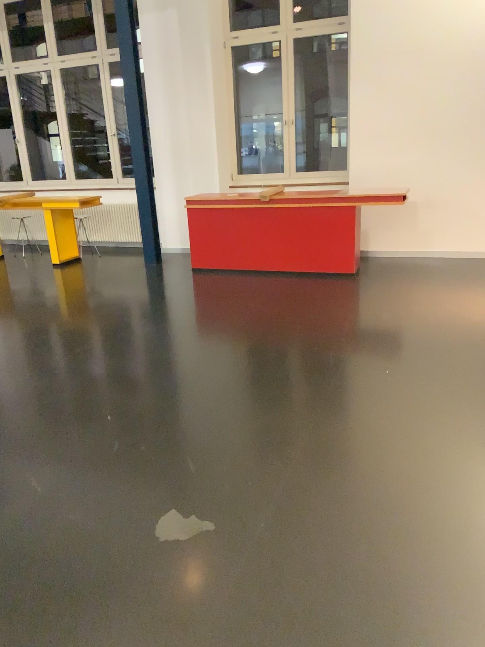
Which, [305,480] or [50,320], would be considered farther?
[50,320]

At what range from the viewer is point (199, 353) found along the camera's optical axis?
391 cm

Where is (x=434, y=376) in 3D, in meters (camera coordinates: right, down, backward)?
(1.20, 0.37, -3.33)

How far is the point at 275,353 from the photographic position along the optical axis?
3.86 m

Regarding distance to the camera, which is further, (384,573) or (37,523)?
(37,523)

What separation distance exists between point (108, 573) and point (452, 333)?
3.05 meters

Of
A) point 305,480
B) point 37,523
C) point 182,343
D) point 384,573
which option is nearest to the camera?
point 384,573

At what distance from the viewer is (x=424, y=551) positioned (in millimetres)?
1938

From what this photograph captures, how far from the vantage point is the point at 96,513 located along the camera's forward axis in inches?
88.5

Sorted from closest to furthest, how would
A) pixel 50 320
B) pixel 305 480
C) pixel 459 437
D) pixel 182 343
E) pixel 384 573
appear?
1. pixel 384 573
2. pixel 305 480
3. pixel 459 437
4. pixel 182 343
5. pixel 50 320

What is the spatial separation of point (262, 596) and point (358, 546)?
42 centimetres

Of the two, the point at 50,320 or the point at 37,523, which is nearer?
the point at 37,523

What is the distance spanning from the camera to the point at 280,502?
2248 millimetres

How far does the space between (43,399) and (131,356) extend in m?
0.76

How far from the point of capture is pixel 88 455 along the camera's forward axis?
2680mm

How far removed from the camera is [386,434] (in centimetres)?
271

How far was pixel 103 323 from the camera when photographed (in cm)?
468

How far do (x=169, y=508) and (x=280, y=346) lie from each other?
193cm

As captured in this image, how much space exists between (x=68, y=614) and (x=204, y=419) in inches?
52.1

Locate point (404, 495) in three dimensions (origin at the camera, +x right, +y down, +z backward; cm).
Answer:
(68, 75, -224)

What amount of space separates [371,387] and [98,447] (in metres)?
1.62

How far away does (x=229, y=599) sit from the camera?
179cm

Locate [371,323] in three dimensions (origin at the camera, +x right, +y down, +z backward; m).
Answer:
(1.05, 0.06, -4.34)
